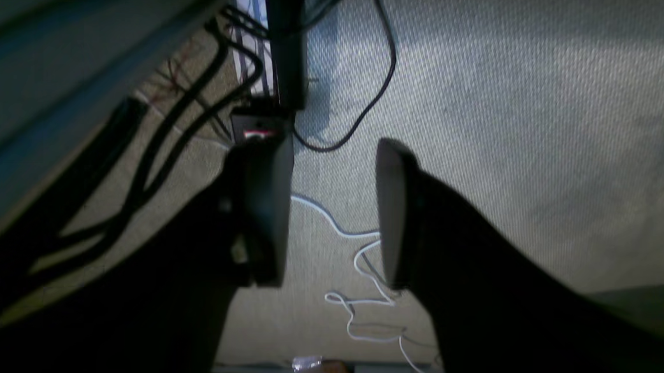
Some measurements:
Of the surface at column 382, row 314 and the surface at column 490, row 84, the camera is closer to the surface at column 490, row 84.
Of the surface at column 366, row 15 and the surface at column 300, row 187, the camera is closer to the surface at column 366, row 15.
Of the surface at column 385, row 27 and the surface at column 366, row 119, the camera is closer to the surface at column 385, row 27.
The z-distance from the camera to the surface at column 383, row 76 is 55.3 centimetres.
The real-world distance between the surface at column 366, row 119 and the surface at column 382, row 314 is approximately 68.1 centimetres.
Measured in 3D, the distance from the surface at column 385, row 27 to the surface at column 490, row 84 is 19.5 centimetres.
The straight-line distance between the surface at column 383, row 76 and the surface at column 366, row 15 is 9.6 centimetres.
